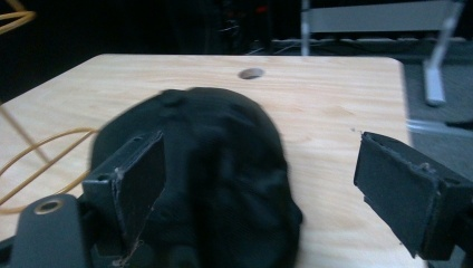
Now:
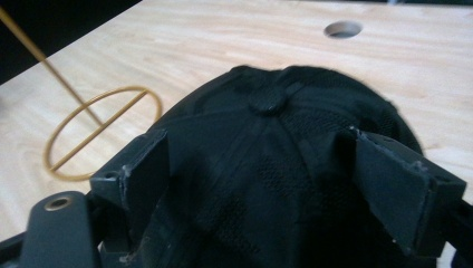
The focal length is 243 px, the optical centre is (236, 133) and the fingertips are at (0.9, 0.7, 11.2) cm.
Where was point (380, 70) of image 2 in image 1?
[275, 97]
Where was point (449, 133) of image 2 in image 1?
[315, 130]
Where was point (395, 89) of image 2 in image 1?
[282, 108]
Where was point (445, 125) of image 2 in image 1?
[314, 126]
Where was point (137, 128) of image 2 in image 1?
[84, 160]
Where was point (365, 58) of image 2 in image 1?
[265, 91]
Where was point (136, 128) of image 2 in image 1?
[83, 161]
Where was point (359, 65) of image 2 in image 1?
[262, 95]
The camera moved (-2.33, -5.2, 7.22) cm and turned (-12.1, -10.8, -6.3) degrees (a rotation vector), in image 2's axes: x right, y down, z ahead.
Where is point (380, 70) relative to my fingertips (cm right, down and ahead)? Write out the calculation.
Match in image 1: (275, 97)
Lens distortion: small
With the camera's turn undone = (275, 97) rotated by (12.1, 10.8, 6.3) degrees = (335, 46)
Disparity in x = 335 − 380 = -45 px
Pixels from centre = 335 − 236 = 99 px
Depth = (focal length × move right − pixels from centre × move ahead) ÷ disparity = (243 × (-2.33) − 99 × 7.22) ÷ (-45) = (-566.19 − 714.78) ÷ (-45) = -1280.97 ÷ (-45) = 28.5 cm
Right of the camera ≈ 17.2 cm
Down from the camera ≈ -7.4 cm
From the fingertips = (right, down, depth) − fingertips = (17.2, -7.4, 28.5) − (0.9, 0.7, 11.2) = (16.3, -8.1, 17.3) cm
If I closed now, would that point be between the fingertips? no
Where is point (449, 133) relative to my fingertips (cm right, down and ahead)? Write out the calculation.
Match in image 1: (315, 130)
Lens distortion: small
With the camera's turn undone = (315, 130) rotated by (12.1, 10.8, 6.3) degrees = (375, 88)
Disparity in x = 375 − 449 = -74 px
Pixels from centre = 375 − 236 = 139 px
Depth = (focal length × move right − pixels from centre × move ahead) ÷ disparity = (243 × (-2.33) − 139 × 7.22) ÷ (-74) = (-566.19 − 1003.58) ÷ (-74) = -1569.77 ÷ (-74) = 21.2 cm
Right of the camera ≈ 18.8 cm
Down from the camera ≈ 0.0 cm
From the fingertips = (right, down, depth) − fingertips = (18.8, 0.0, 21.2) − (0.9, 0.7, 11.2) = (17.9, -0.7, 10.0) cm
If I closed now, would that point be between the fingertips? no
